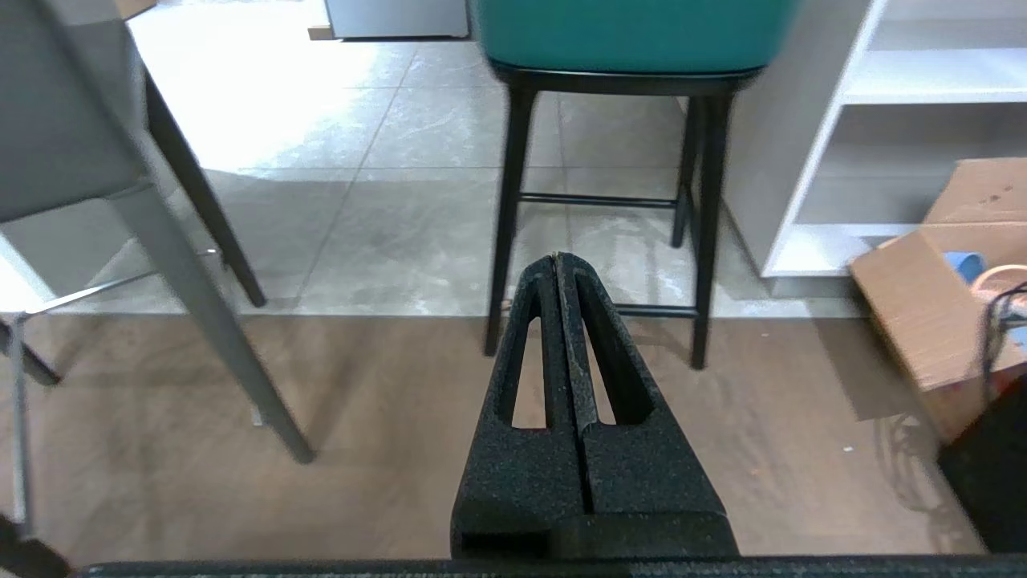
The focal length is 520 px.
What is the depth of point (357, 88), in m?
1.903
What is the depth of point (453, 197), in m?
1.376
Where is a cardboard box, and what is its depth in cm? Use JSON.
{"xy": [928, 311], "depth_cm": 79.5}
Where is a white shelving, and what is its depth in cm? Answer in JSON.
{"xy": [850, 125], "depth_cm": 114.3}
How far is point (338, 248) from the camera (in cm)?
123.0
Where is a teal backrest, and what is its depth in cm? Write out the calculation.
Pixel: (675, 37)
Edge pixels: (477, 36), (783, 36)
Apparent size = 783 - 477 = 306 px
Real size ≈ 34.7 cm
Distance from the camera = focal length × real size / apparent size = 520 × 34.7 / 306 = 59.0 cm
